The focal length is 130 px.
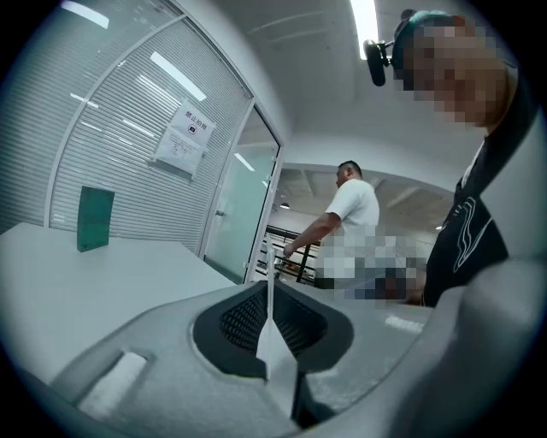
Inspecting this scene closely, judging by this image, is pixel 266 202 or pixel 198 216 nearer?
pixel 198 216

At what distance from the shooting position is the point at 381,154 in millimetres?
1497

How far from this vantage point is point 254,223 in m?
1.962

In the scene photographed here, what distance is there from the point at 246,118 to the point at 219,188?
0.826 meters

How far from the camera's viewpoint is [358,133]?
1687 millimetres

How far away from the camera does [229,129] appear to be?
104.7cm

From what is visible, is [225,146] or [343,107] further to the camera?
[343,107]

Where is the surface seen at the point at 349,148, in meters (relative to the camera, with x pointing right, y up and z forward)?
(1.215, 1.084, 1.711)

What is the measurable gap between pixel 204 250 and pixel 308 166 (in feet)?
6.258

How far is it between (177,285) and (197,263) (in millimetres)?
235

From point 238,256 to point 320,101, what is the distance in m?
3.305

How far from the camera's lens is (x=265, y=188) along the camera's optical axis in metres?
1.989

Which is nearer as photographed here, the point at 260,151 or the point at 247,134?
the point at 247,134

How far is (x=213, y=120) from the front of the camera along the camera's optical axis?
874mm

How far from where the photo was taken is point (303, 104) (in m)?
2.129

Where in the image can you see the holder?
[93, 217]

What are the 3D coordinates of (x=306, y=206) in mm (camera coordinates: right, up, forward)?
(1563, 494, 5859)

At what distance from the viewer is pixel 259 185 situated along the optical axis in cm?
202.1
